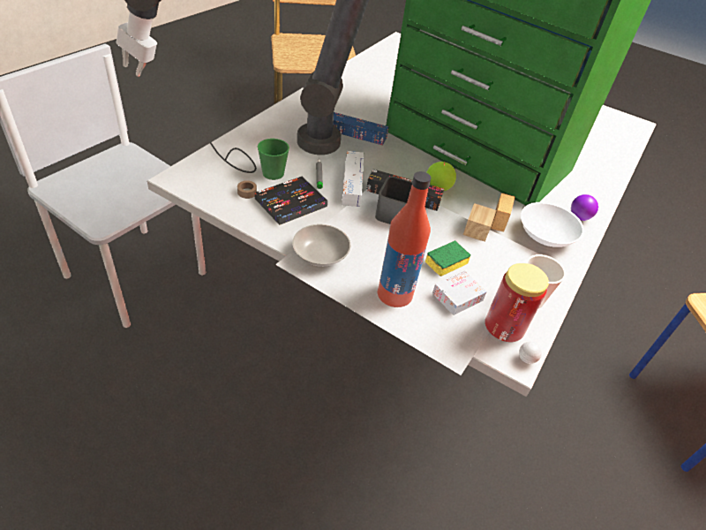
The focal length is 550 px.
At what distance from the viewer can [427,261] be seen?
123.2cm

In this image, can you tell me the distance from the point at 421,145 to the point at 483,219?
354 millimetres

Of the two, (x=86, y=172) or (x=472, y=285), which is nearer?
(x=472, y=285)

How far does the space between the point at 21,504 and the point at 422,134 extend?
1.58 metres

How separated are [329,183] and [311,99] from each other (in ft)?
0.70

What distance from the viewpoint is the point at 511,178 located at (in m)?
1.41

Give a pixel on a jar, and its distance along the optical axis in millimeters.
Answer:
(516, 302), 1020 millimeters

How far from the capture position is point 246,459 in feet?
5.91

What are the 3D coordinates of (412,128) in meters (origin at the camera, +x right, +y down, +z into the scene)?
(0.165, -0.377, 1.533)

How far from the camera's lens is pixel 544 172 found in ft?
4.43

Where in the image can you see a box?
(360, 128)

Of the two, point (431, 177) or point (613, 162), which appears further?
point (613, 162)

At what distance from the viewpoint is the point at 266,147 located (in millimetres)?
1394

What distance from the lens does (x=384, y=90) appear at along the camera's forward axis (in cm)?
179.6

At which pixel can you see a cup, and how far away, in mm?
(273, 163), 1356 mm

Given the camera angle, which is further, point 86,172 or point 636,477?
point 86,172

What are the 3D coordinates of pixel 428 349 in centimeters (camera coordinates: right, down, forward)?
(14.6, 16.3, 107.1)

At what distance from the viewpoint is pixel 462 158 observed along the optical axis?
1.47 meters

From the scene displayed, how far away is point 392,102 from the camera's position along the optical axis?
1.55 m

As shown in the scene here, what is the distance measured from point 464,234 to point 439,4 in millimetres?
540
